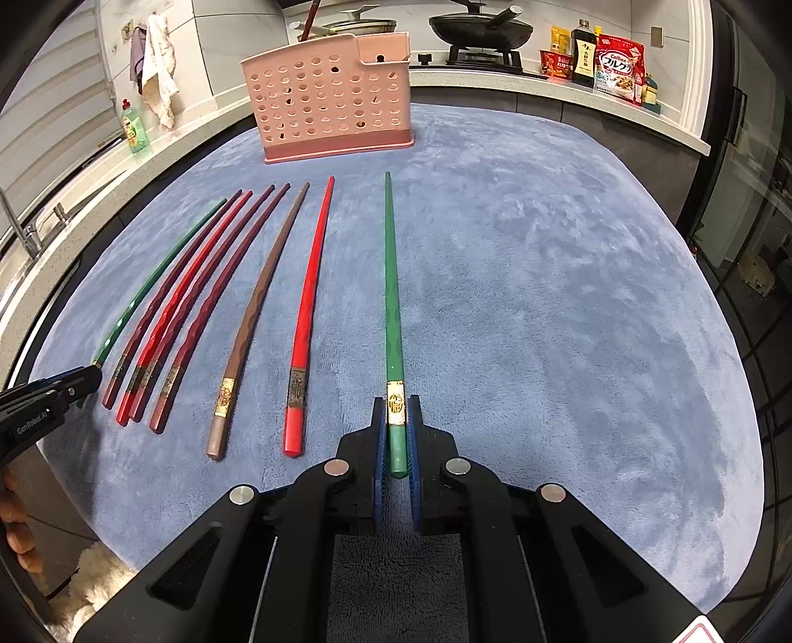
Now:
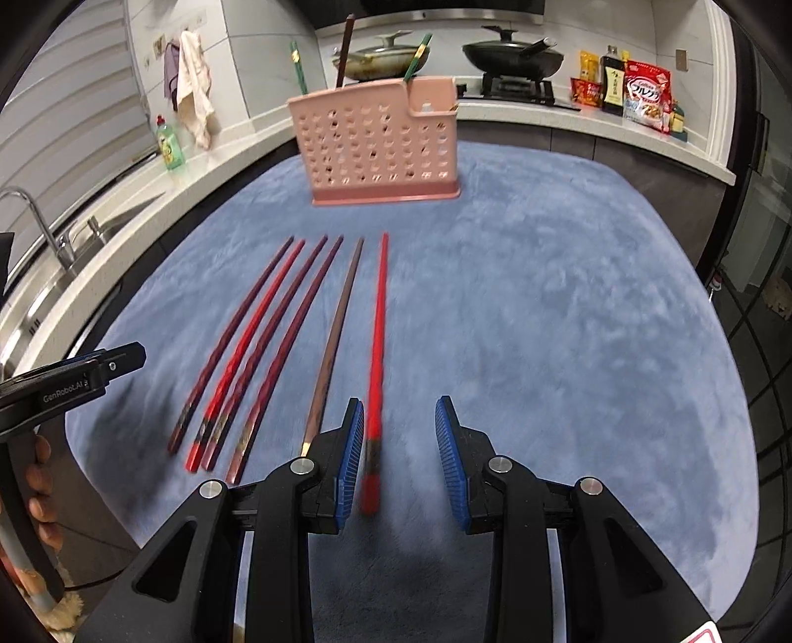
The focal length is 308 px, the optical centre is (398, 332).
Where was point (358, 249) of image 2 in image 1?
[303, 192]
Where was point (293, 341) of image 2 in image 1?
[227, 280]
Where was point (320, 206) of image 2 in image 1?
[271, 163]
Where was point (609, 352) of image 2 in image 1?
[575, 277]
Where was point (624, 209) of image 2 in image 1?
[589, 158]
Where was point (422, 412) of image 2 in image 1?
[357, 340]
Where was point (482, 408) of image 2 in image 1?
[427, 333]
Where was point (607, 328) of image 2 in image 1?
[571, 254]
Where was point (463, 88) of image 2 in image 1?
[427, 58]
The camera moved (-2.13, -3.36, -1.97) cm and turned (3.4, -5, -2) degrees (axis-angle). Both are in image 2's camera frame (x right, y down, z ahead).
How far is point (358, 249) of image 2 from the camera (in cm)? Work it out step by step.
Same point in image 1: (303, 192)
Lens distortion: too large to triangulate
Depth ≈ 27.5 cm
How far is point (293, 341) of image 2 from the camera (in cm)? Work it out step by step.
Same point in image 1: (227, 280)
Lens distortion: too large to triangulate
Depth ≈ 21.3 cm
